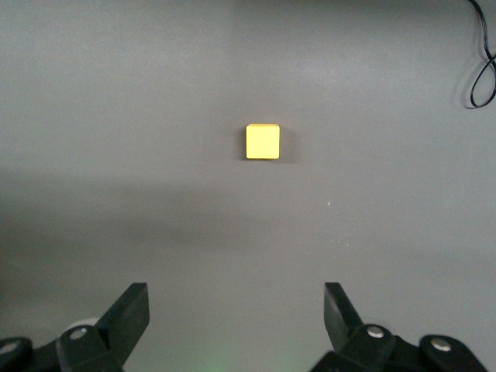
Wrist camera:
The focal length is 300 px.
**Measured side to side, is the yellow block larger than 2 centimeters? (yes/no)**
yes

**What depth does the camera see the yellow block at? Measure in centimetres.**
45.6 centimeters

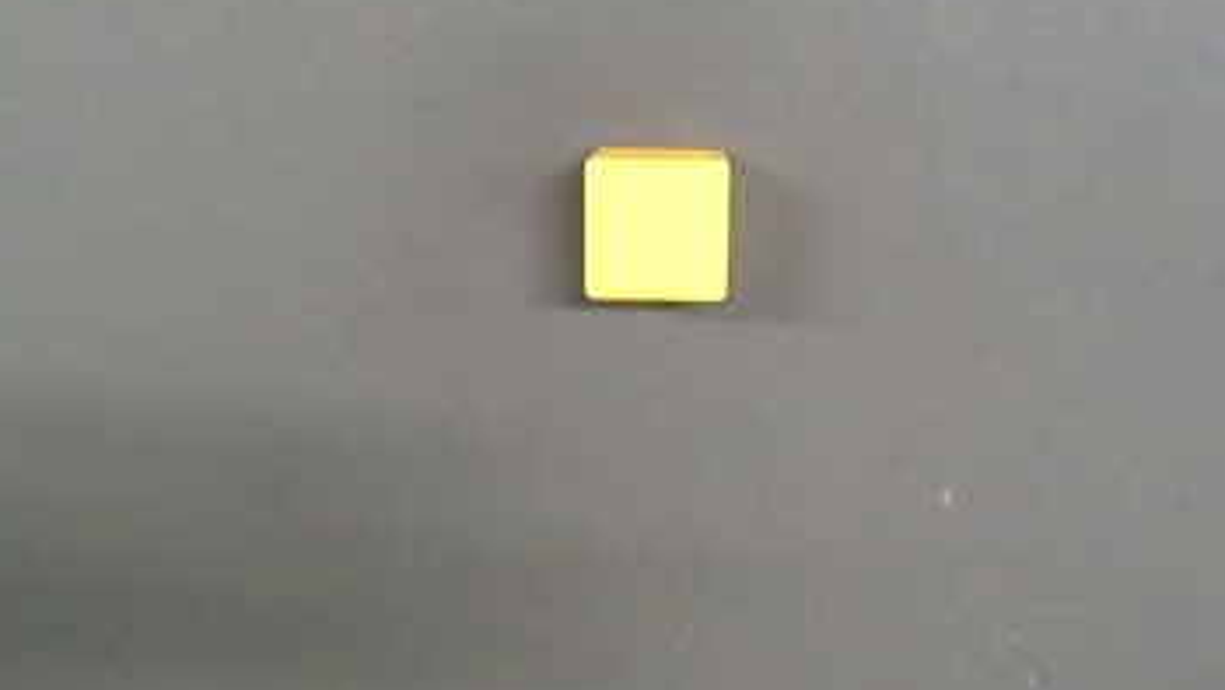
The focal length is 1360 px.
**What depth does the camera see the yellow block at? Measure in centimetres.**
47.2 centimeters

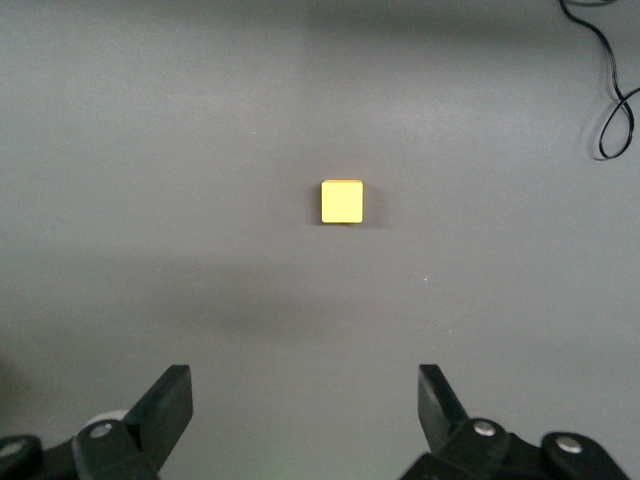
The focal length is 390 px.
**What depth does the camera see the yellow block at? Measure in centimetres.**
47.5 centimeters

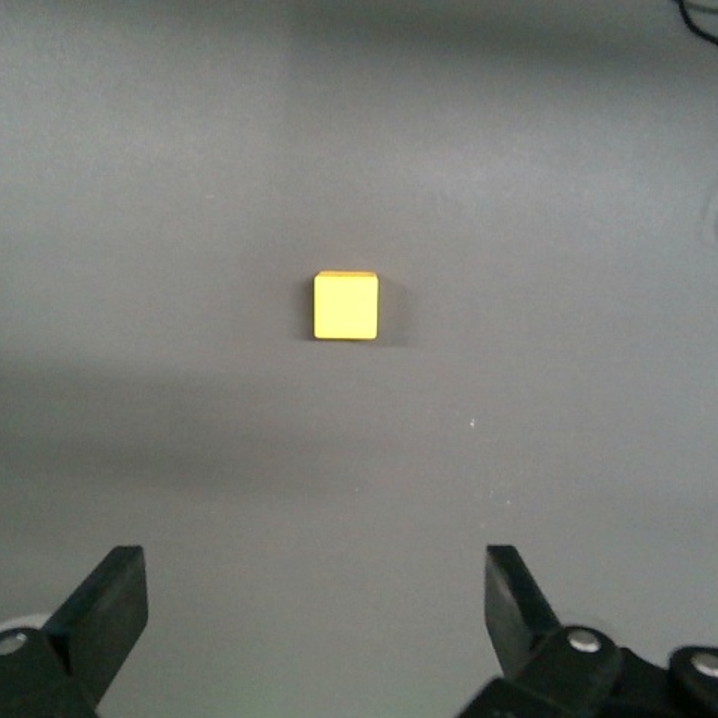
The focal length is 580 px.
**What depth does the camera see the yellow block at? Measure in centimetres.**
46.0 centimeters

